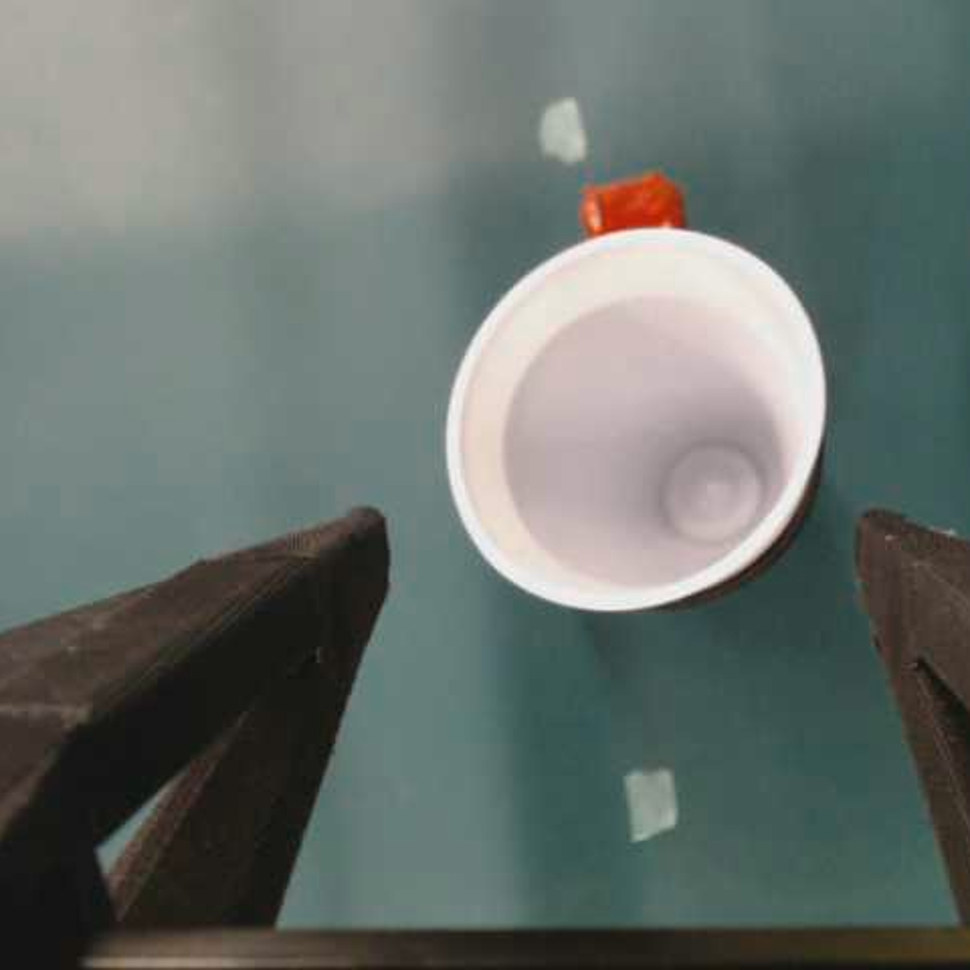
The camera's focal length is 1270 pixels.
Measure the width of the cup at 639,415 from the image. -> About 7.5 cm across.
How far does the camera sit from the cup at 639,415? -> Estimated at 30.3 cm.
